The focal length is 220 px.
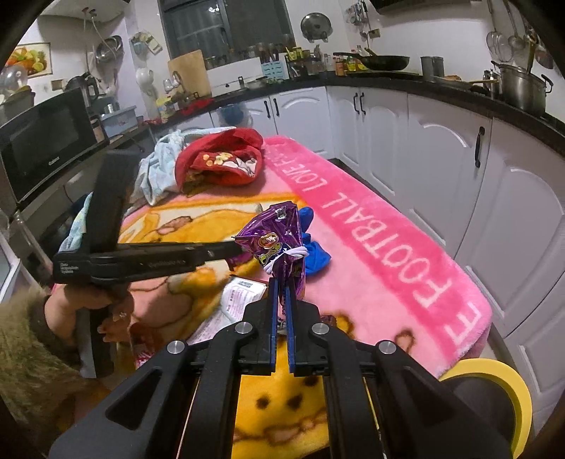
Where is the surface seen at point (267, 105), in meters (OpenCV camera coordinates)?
(-0.086, -0.851, 1.285)

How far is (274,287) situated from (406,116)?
91.2 centimetres

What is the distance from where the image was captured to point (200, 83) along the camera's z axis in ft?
4.836

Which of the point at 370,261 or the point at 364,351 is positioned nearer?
the point at 364,351

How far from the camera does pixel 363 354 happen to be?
0.224 ft

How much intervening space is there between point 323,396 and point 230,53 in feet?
7.335

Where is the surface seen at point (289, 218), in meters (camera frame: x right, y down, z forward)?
(0.006, -0.009, 0.147)

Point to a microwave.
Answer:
(45, 137)

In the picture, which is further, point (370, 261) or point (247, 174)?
point (247, 174)

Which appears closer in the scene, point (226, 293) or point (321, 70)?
point (226, 293)

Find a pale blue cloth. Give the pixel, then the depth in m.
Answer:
(158, 166), 0.488 m

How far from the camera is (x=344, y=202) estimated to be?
0.342 m

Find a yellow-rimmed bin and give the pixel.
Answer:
[494, 395]

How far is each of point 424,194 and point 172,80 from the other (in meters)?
1.766

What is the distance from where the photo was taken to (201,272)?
0.280 metres

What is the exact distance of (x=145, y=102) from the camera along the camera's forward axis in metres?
1.274

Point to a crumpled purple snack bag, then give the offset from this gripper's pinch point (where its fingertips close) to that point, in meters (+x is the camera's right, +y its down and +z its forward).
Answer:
(279, 240), offset (-0.002, -0.031, 0.013)

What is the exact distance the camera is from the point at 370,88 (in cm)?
82.1

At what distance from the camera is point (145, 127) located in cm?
109.4

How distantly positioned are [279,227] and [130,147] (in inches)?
59.70

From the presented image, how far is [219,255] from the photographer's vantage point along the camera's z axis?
20.0 cm

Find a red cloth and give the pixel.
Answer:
[222,158]
